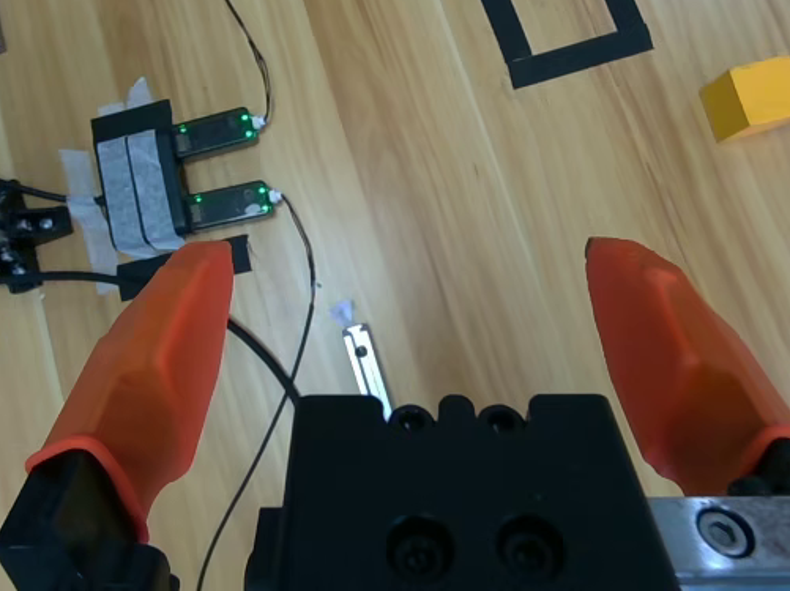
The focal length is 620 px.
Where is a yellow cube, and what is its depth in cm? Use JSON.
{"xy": [752, 96], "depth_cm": 37.8}
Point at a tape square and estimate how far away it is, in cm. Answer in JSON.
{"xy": [560, 7], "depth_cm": 43.1}
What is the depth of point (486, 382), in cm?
39.4
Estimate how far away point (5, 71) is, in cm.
43.1
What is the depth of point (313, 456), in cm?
7.4
